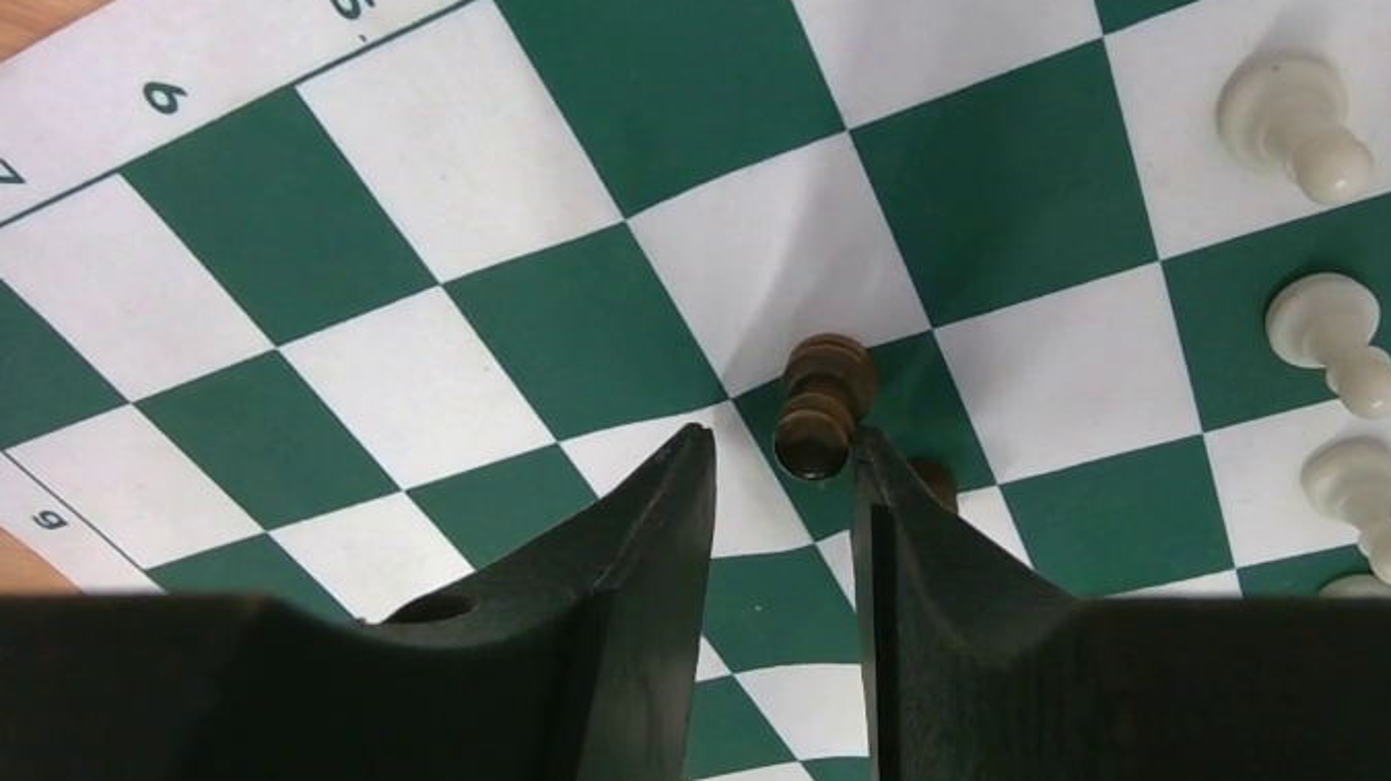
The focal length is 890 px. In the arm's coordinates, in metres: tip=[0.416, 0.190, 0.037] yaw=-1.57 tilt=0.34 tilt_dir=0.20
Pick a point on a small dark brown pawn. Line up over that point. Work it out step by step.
Small dark brown pawn: pixel (833, 374)
Where the gripper would land: (780, 443)
Gap right in the image ~ 0.009 m
Gap up in the image ~ 0.012 m
Image right, in the arm's axes = (cos(yaw), sin(yaw)) = (cos(-1.57), sin(-1.57)) = (0.001, -1.000)
Image up, in the arm's axes = (-sin(yaw), cos(yaw)) = (1.000, 0.001)
Move = gap right * image right + gap up * image up = 0.009 * (0.001, -1.000) + 0.012 * (1.000, 0.001) = (0.012, -0.009) m
Target = tip + move = (0.416, 0.190) + (0.012, -0.009) = (0.428, 0.181) m
Length of the move = sqrt(0.012**2 + (-0.009)**2) = 0.015 m
Already lined up (within 0.02 m)? 0.015 < 0.02, so yes
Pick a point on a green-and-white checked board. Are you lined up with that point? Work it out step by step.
Green-and-white checked board: pixel (427, 198)
Where the gripper would land: (780, 443)
Gap right in the image ~ -0.056 m
Gap up in the image ~ 0.039 m
Image right, in the arm's axes = (cos(yaw), sin(yaw)) = (cos(-1.57), sin(-1.57)) = (0.001, -1.000)
Image up, in the arm's axes = (-sin(yaw), cos(yaw)) = (1.000, 0.001)
Move = gap right * image right + gap up * image up = -0.056 * (0.001, -1.000) + 0.039 * (1.000, 0.001) = (0.039, 0.056) m
Target = tip + move = (0.416, 0.190) + (0.039, 0.056) = (0.455, 0.246) m
Length of the move = sqrt(0.039**2 + 0.056**2) = 0.068 m
Lined up (within 0.02 m)? 0.068 >= 0.02, so no
